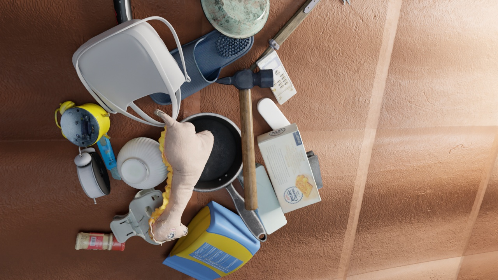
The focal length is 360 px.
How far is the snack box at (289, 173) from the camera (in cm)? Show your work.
Edges: (275, 129), (302, 207)
Real span ≈ 20.7 cm
Span in pixels = sqrt((302 - 275)^2 + (207 - 129)^2) = 83 px
Depth = focal length * real span / span in pixels = 360 * 20.7 / 83 = 89.8 cm
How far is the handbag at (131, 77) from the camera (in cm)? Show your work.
Edges: (72, 64), (185, 64)
Real span ≈ 22.2 cm
Span in pixels = 185 - 72 = 113 px
Depth = focal length * real span / span in pixels = 360 * 22.2 / 113 = 70.7 cm
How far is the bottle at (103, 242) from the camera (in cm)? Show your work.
Edges: (75, 242), (125, 243)
Real span ≈ 11.7 cm
Span in pixels = sqrt((125 - 75)^2 + (243 - 242)^2) = 50 px
Depth = focal length * real span / span in pixels = 360 * 11.7 / 50 = 84.2 cm
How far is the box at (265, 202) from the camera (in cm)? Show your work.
Edges: (241, 171), (274, 231)
Real span ≈ 17.9 cm
Span in pixels = sqrt((274 - 241)^2 + (231 - 171)^2) = 68 px
Depth = focal length * real span / span in pixels = 360 * 17.9 / 68 = 94.8 cm
